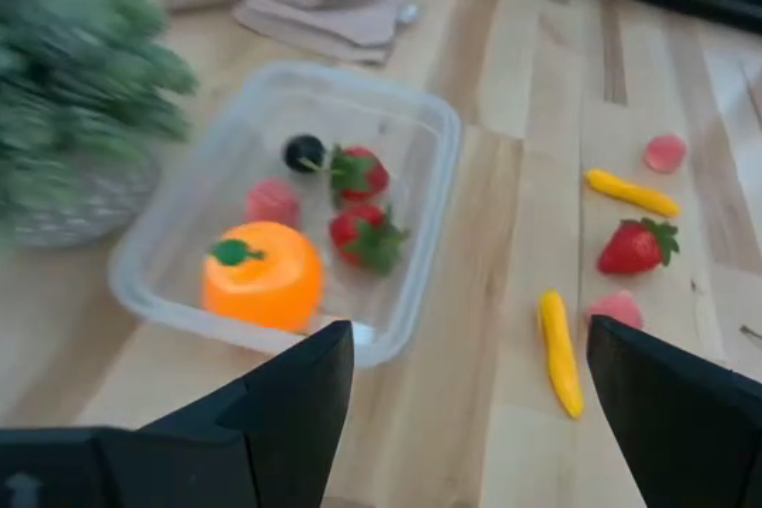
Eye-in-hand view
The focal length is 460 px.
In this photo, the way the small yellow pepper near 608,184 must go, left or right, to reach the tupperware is left.
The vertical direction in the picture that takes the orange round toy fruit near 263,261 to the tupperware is up.
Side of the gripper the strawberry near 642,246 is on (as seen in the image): right
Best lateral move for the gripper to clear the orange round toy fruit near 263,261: right.
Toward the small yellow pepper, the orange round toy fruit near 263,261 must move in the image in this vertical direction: up.
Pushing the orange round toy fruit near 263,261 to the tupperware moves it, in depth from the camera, farther
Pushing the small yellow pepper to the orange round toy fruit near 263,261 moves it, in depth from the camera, closer
